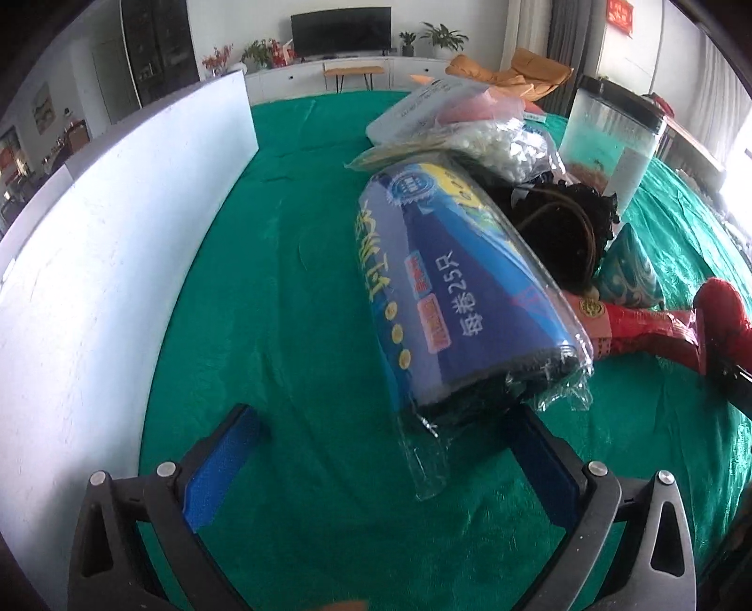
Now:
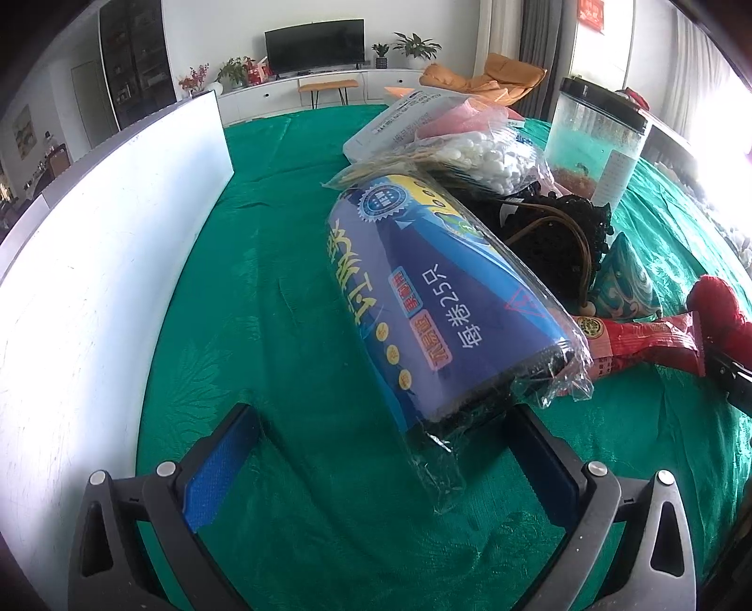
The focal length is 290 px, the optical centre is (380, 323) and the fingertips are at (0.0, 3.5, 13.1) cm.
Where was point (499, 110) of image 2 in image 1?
[517, 102]
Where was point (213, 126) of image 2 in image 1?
[240, 104]
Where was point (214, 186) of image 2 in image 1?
[239, 161]
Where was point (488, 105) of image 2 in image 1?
[507, 97]
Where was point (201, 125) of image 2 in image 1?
[228, 103]
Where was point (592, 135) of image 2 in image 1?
[607, 131]
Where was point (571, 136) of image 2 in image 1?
[587, 131]
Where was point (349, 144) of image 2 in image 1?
[372, 127]
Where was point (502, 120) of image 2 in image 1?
[519, 112]
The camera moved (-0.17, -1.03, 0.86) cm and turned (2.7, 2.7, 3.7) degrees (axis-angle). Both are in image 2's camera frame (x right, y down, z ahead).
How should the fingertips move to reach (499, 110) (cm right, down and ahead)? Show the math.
Same point in image 1: (517, 102)
Lens distortion: too large to triangulate
Depth by eye ~ 16.9 cm
Right of the camera ~ 9.4 cm
Down from the camera ~ -16.8 cm
From the fingertips = (right, down, depth) - fingertips = (9.4, -16.8, 16.9) - (0.0, 3.5, 13.1) = (9.4, -20.3, 3.8) cm
Between the fingers? no
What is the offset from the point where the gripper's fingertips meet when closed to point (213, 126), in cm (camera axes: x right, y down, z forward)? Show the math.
Same point in image 1: (240, 104)
Lens distortion: too large to triangulate
Depth by eye ~ 18.0 cm
Right of the camera ~ -14.7 cm
Down from the camera ~ -17.4 cm
From the fingertips = (right, down, depth) - fingertips = (-14.7, -17.4, 18.0) - (0.0, 3.5, 13.1) = (-14.7, -20.9, 4.9) cm
Between the fingers? no
